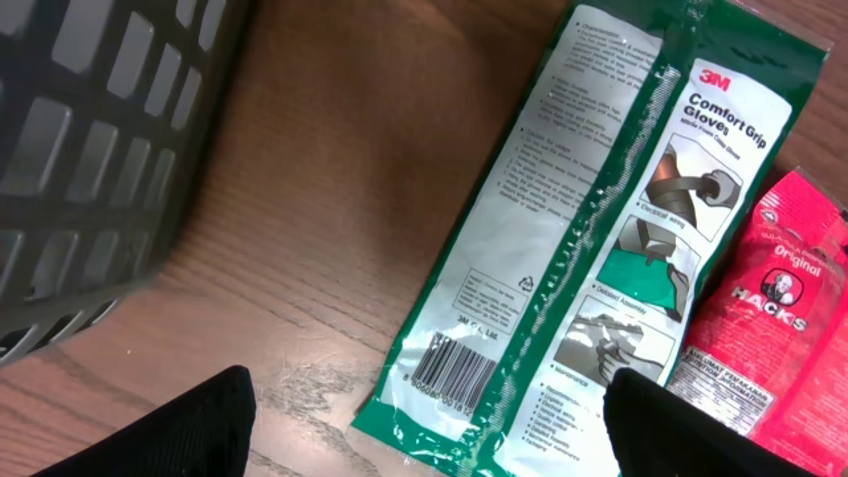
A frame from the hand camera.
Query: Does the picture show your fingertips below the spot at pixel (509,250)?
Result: Yes.
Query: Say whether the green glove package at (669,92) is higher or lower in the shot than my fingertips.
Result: Higher.
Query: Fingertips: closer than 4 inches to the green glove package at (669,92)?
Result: No.
